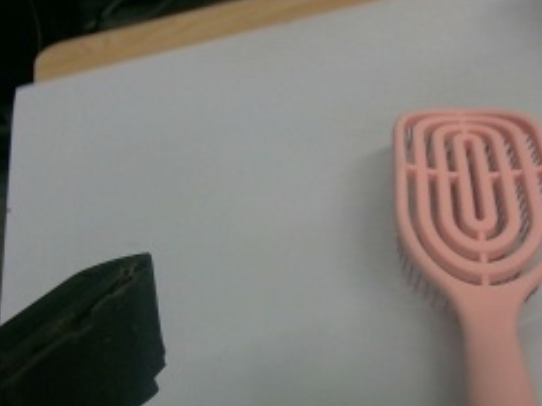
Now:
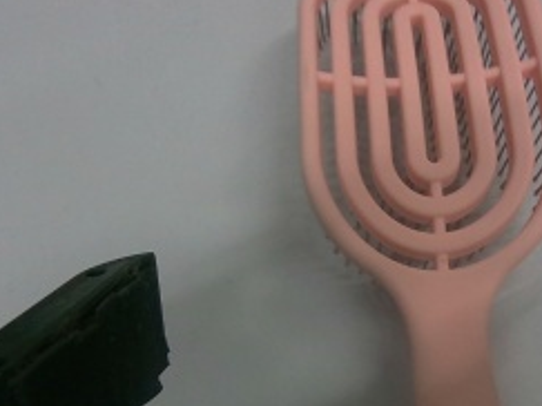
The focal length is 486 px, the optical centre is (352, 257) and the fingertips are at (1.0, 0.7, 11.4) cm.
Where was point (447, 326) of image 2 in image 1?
[490, 324]
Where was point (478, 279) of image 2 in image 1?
[510, 293]
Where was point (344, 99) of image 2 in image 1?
[423, 180]
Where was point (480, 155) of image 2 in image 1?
[510, 218]
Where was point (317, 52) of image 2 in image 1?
[406, 153]
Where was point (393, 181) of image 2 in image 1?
[454, 229]
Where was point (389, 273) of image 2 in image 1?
[450, 285]
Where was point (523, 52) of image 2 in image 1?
[537, 163]
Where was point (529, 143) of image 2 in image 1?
[541, 213]
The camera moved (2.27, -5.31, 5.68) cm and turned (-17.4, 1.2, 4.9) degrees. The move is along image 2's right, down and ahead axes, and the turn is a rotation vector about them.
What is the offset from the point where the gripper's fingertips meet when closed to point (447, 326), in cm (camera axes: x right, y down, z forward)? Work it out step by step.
Same point in image 1: (490, 324)
Lens distortion: small
With the camera's turn undone = (490, 324) rotated by (17.4, -1.2, -4.9) degrees = (479, 164)
Parallax in y = 164 − 326 = -162 px
Pixels from centre = 164 − 257 = -93 px
Depth = (focal length × move down − pixels from centre × move ahead) ÷ parallax = (486 × (-5.31) − (-93) × 5.68) ÷ (-162) = (-2580.66 − (-528.24)) ÷ (-162) = -2052.42 ÷ (-162) = 12.7 cm
Right of the camera = (x − centre x) × depth ÷ focal length = (447 − 352) × 12.7 ÷ 486 = 2.5 cm
Down from the camera = (y − centre y) × depth ÷ focal length = (326 − 257) × 12.7 ÷ 486 = 1.8 cm
From the fingertips = (right, down, depth) − fingertips = (2.5, 1.8, 12.7) − (1.0, 0.7, 11.4) = (1.5, 1.1, 1.3) cm
Between the fingers? maybe
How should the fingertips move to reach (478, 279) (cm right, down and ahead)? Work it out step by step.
Same point in image 1: (510, 293)
Lens distortion: small
With the camera's turn undone = (510, 293) rotated by (17.4, -1.2, -4.9) degrees = (499, 130)
Parallax in y = 130 − 279 = -149 px
Pixels from centre = 130 − 257 = -127 px
Depth = (focal length × move down − pixels from centre × move ahead) ÷ parallax = (486 × (-5.31) − (-127) × 5.68) ÷ (-149) = (-2580.66 − (-721.36)) ÷ (-149) = -1859.3 ÷ (-149) = 12.5 cm
Right of the camera = (x − centre x) × depth ÷ focal length = (478 − 352) × 12.5 ÷ 486 = 3.2 cm
Down from the camera = (y − centre y) × depth ÷ focal length = (279 − 257) × 12.5 ÷ 486 = 0.6 cm
From the fingertips = (right, down, depth) − fingertips = (3.2, 0.6, 12.5) − (1.0, 0.7, 11.4) = (2.2, -0.1, 1.1) cm
Between the fingers? maybe
